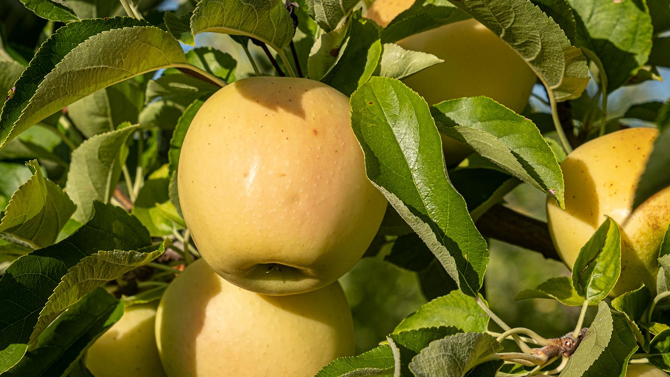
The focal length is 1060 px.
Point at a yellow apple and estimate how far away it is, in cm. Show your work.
Location: (277, 186)
Edge pixels: (246, 79), (309, 290)
Apparent span = √((309 − 246)² + (290 − 79)²) = 220 px
Actual span ≈ 7.7 cm
Distance from the camera = focal length × actual span ÷ apparent span = 1060 × 7.7 ÷ 220 = 37.1 cm
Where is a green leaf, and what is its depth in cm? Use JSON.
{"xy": [43, 288], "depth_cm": 38.2}
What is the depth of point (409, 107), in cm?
36.9
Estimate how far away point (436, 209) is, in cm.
37.3
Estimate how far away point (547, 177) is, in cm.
37.4
